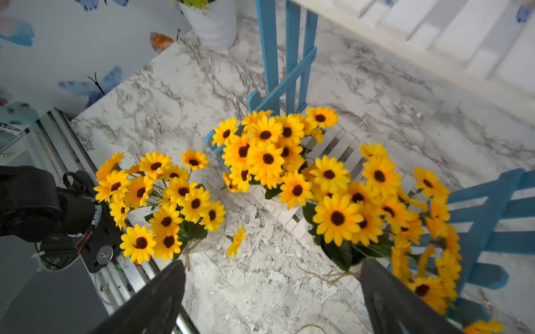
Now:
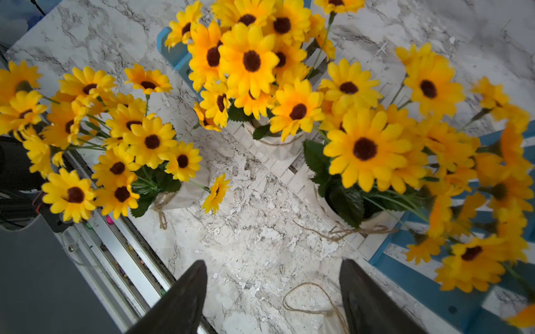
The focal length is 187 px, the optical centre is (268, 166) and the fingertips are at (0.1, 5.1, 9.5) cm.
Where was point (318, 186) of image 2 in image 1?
[314, 237]
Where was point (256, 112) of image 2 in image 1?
[269, 184]
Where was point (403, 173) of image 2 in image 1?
[367, 232]
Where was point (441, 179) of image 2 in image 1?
[397, 234]
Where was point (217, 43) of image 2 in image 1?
[246, 144]
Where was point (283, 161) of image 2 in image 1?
[287, 211]
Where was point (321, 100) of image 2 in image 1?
[311, 185]
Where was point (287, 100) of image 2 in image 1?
[290, 182]
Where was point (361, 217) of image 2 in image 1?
[350, 262]
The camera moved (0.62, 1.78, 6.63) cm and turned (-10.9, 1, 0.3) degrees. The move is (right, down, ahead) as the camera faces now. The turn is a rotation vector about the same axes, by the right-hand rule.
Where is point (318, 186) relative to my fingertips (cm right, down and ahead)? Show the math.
Match in image 1: (314, 237)
Lens distortion: small, but non-square pixels can throw off triangulation
Depth ≈ 16.7 cm
Right of the camera = (x - centre x) · depth / focal length = (318 - 268) · 16.7 / 187 = 4.5 cm
Down from the camera = (y - centre y) · depth / focal length = (186 - 166) · 16.7 / 187 = 1.8 cm
Offset = (right, down, depth) - fingertips = (4.5, 1.8, 16.7) - (0.1, 5.1, 9.5) = (4.4, -3.3, 7.2) cm
Would closing now pinch that exact spot? no
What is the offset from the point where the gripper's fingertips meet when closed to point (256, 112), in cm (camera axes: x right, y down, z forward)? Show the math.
Match in image 1: (269, 184)
Lens distortion: small, but non-square pixels can throw off triangulation
Depth ≈ 14.1 cm
Right of the camera ≈ -0.9 cm
Down from the camera ≈ -3.8 cm
Offset = (right, down, depth) - fingertips = (-0.9, -3.8, 14.1) - (0.1, 5.1, 9.5) = (-1.0, -8.9, 4.6) cm
Would closing now pinch that exact spot? no
